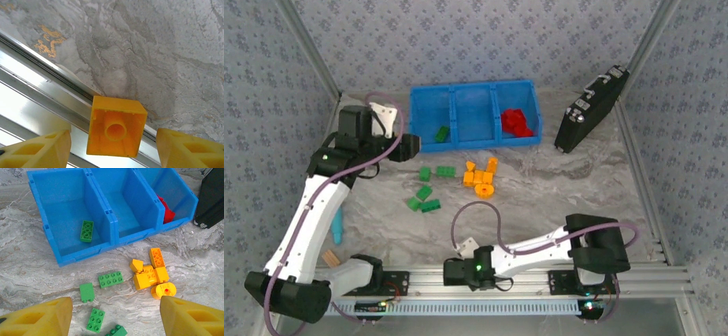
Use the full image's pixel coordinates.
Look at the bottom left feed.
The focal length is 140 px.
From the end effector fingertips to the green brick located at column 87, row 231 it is 350 mm.
